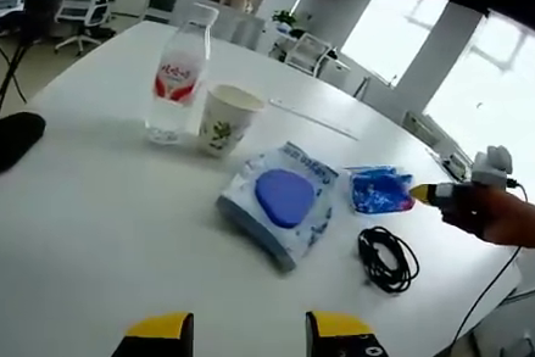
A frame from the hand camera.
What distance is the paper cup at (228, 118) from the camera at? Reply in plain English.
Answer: Maybe 287 millimeters.
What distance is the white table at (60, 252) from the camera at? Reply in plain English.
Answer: Maybe 162 millimeters.
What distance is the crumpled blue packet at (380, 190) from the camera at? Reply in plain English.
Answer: Maybe 392 millimeters.
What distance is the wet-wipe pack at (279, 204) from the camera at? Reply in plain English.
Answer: Maybe 297 millimeters.
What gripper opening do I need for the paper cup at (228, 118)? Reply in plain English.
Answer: It measures about 58 millimeters.
